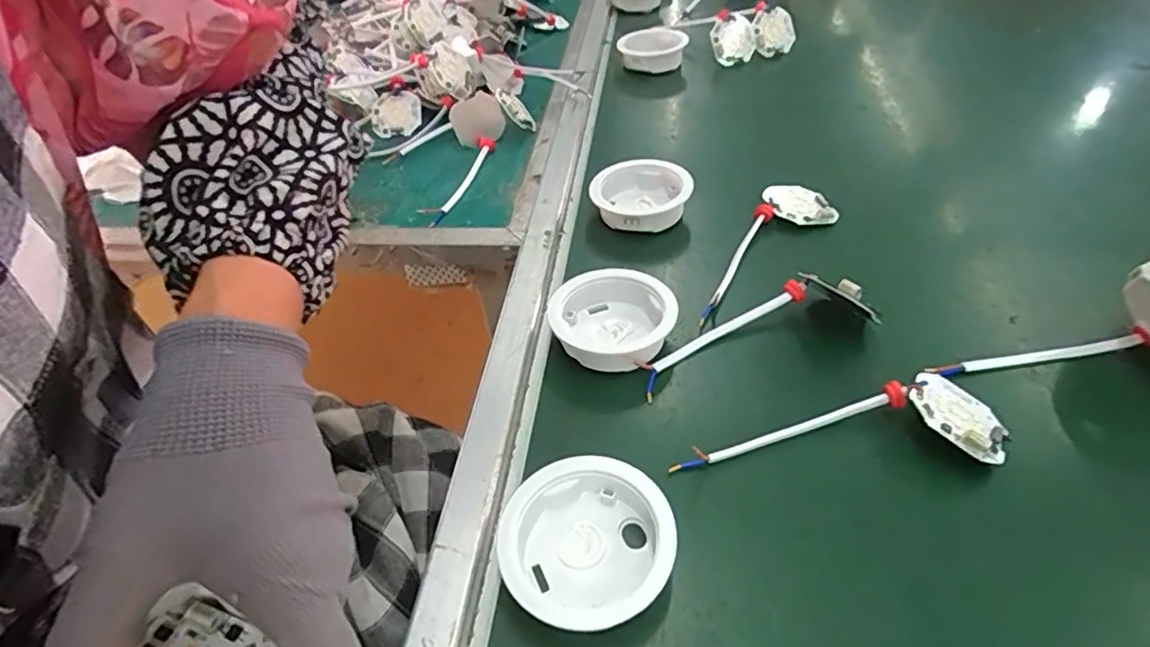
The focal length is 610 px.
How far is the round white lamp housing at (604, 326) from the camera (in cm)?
36.1
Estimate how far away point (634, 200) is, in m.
0.438
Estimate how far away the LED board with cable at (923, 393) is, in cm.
30.6
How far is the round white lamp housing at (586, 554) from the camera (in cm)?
26.0
